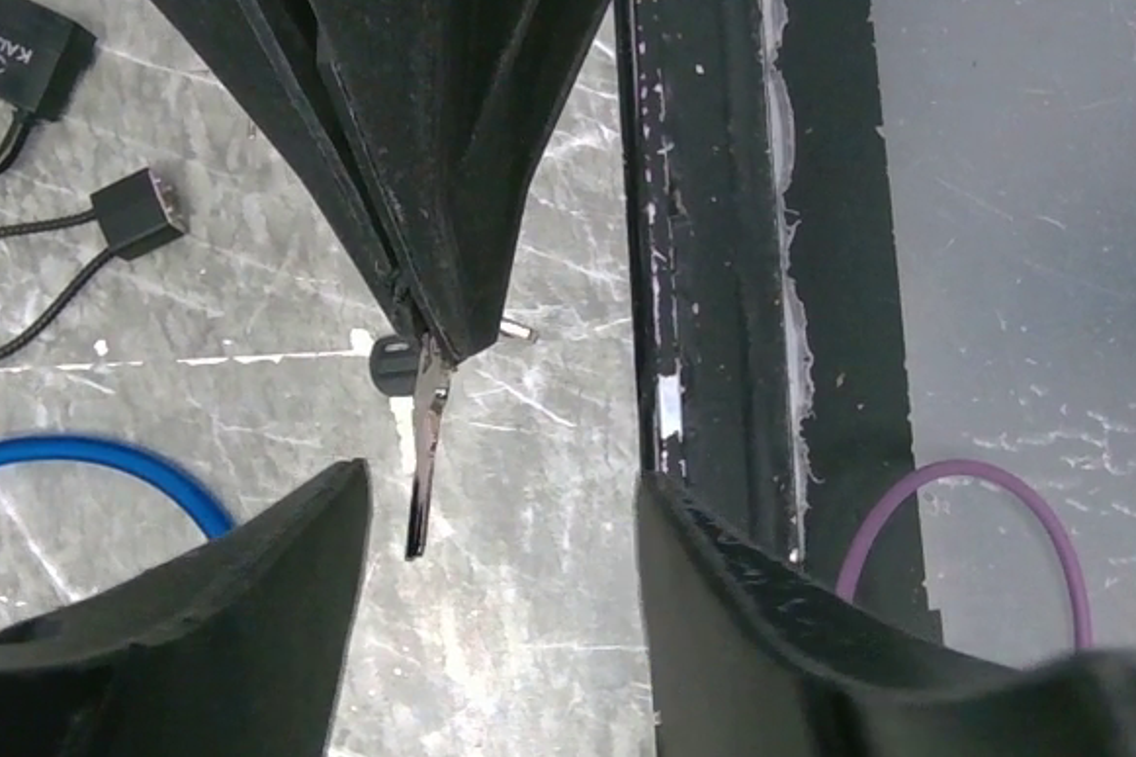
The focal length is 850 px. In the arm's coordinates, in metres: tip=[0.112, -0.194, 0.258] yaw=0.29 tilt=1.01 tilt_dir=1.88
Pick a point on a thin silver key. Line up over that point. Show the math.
Thin silver key: at (431, 396)
Where the gripper would land: (533, 487)
Gap right in the picture ≈ -0.013 m
Gap up in the picture ≈ 0.016 m
Picture right, in the arm's axes = (cos(yaw), sin(yaw)) = (cos(0.29), sin(0.29)) = (0.958, 0.286)
Picture up, in the arm's axes = (-sin(yaw), cos(yaw)) = (-0.286, 0.958)
Move = gap right · picture right + gap up · picture up = -0.013 · (0.958, 0.286) + 0.016 · (-0.286, 0.958) = (-0.017, 0.012) m
Goal = tip + move = (0.112, -0.194) + (-0.017, 0.012) = (0.095, -0.182) m
Length of the move = √((-0.017)² + 0.012²) = 0.021 m
Lined up before the move (within 0.02 m)? 0.021 ≥ 0.02, so no
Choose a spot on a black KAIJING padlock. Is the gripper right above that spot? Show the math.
Black KAIJING padlock: at (22, 53)
Where the gripper would land: (533, 487)
Gap right in the picture ≈ -0.241 m
Gap up in the picture ≈ 0.197 m
Picture right, in the arm's axes = (cos(yaw), sin(yaw)) = (cos(0.29), sin(0.29)) = (0.958, 0.286)
Picture up, in the arm's axes = (-sin(yaw), cos(yaw)) = (-0.286, 0.958)
Move = gap right · picture right + gap up · picture up = -0.241 · (0.958, 0.286) + 0.197 · (-0.286, 0.958) = (-0.287, 0.120) m
Goal = tip + move = (0.112, -0.194) + (-0.287, 0.120) = (-0.175, -0.074) m
Length of the move = √((-0.287)² + 0.120²) = 0.311 m
Lined up (within 0.02 m)? 0.311 ≥ 0.02, so no
